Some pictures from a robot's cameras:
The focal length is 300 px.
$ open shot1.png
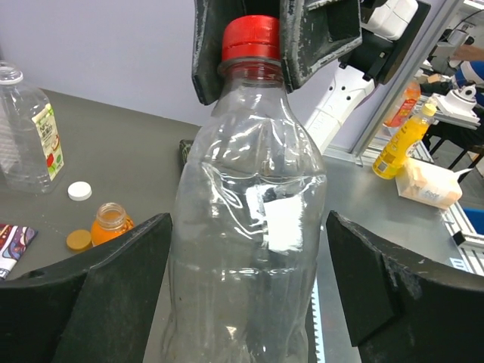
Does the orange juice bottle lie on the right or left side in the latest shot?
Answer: Right
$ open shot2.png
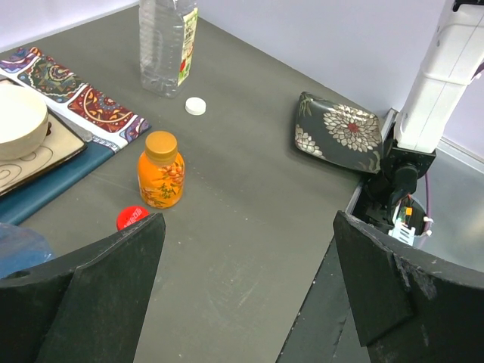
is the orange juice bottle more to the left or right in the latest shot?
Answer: Left
